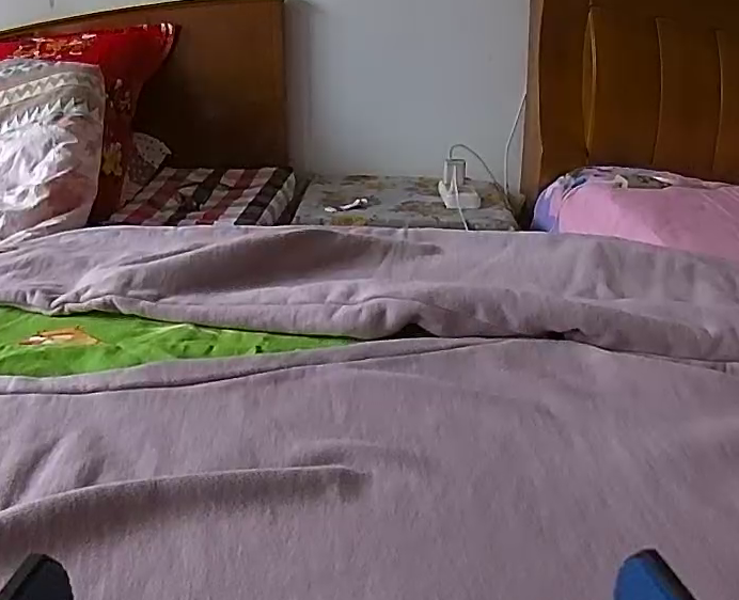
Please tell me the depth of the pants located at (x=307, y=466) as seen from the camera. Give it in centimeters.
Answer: ~30.8 cm
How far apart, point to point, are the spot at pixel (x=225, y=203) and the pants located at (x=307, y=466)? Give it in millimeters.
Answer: ~1150 mm
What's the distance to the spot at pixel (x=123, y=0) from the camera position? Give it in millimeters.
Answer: ~1532 mm
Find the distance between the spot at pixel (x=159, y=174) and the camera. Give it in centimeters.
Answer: ~153.4 cm
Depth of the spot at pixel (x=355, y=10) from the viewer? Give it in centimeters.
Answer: ~155.8 cm
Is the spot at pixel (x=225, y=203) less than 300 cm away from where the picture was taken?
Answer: yes
